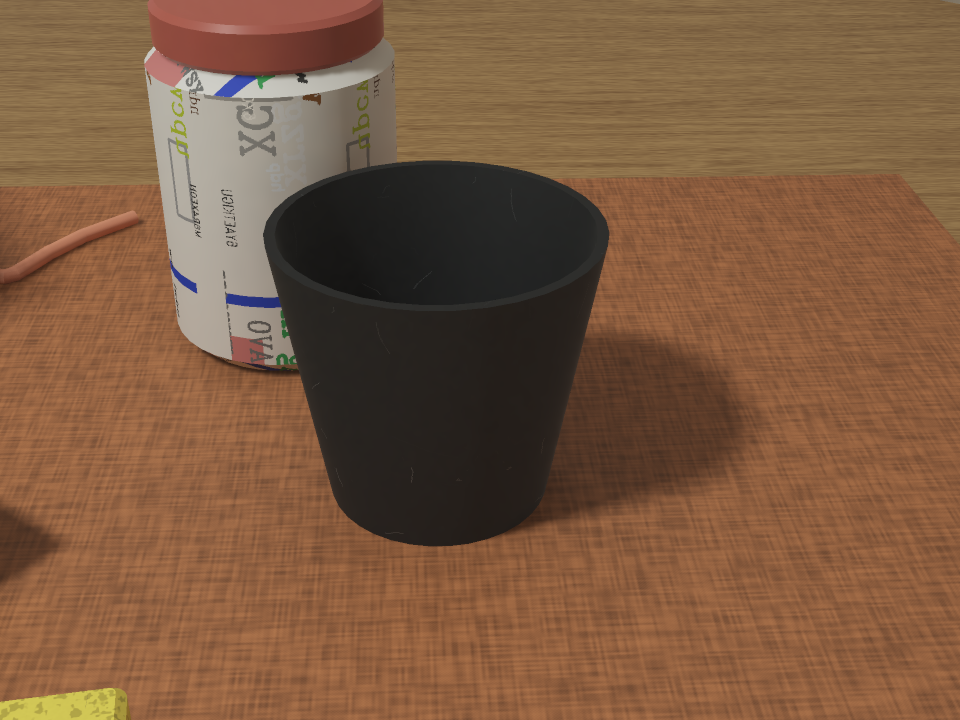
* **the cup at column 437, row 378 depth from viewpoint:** 12.5 inches
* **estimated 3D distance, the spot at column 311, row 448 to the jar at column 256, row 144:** 3.7 inches
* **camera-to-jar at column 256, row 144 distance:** 15.2 inches
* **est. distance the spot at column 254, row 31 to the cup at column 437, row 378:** 5.0 inches
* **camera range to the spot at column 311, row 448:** 15.6 inches
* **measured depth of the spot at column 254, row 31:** 14.7 inches
